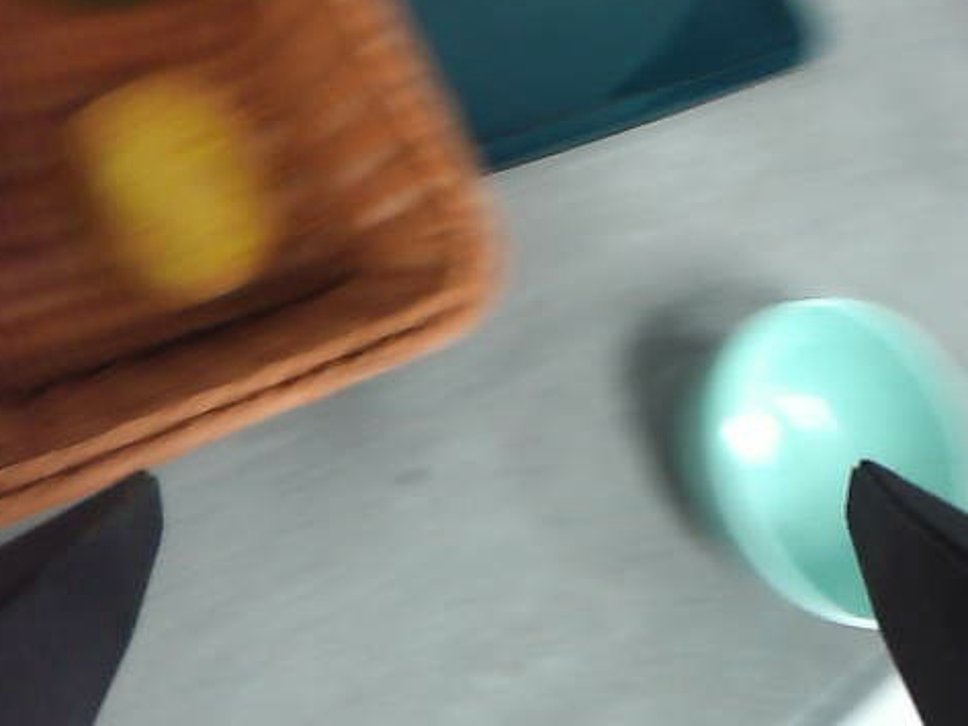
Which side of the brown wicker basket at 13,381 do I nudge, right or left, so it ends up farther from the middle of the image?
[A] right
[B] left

A

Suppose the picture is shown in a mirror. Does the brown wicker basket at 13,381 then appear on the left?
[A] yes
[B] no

B

